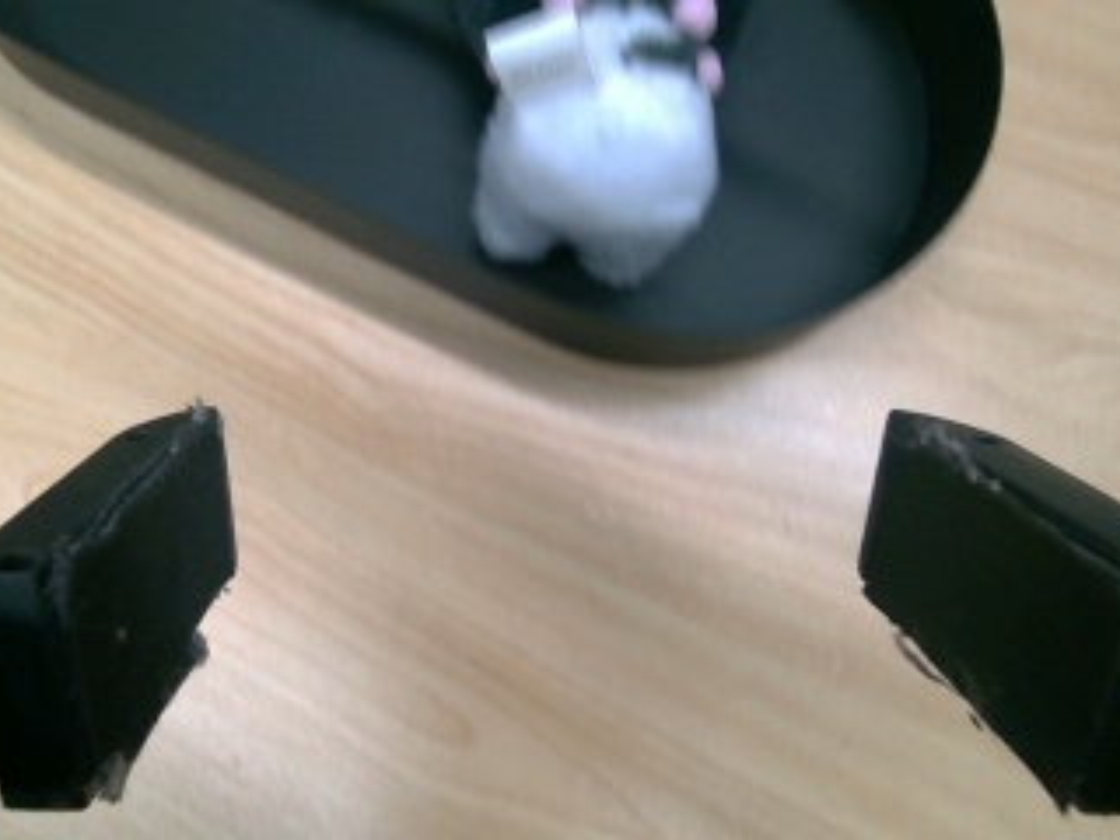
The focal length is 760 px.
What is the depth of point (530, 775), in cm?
17.6
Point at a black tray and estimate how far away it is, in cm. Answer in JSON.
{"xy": [302, 96], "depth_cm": 20.9}
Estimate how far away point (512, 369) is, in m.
0.196
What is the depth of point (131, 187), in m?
0.205
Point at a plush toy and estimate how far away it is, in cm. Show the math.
Position in the image: (596, 180)
Opposite edges: (483, 137), (714, 145)
Size in pixels = √((714 − 483)² + (145 − 137)²) = 231 px
Actual size ≈ 4.8 cm
Depth = focal length × actual size / size in pixels = 760 × 4.8 / 231 = 15.8 cm
